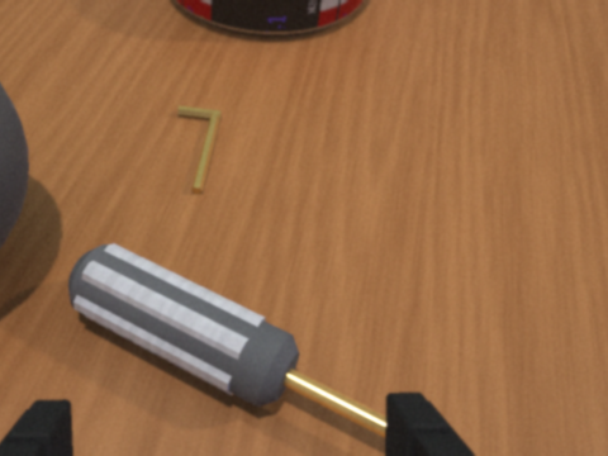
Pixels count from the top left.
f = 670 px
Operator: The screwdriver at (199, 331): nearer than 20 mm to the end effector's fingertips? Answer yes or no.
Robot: No.
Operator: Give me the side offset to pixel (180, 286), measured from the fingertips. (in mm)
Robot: Best guess: 11 mm to the left.
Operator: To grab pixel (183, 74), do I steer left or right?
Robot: That's left.
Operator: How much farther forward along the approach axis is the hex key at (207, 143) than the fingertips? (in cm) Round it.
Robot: About 10 cm.
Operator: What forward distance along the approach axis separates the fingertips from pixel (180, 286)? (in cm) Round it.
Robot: 4 cm from the fingertips.
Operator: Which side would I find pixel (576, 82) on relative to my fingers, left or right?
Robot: Right, that's it.
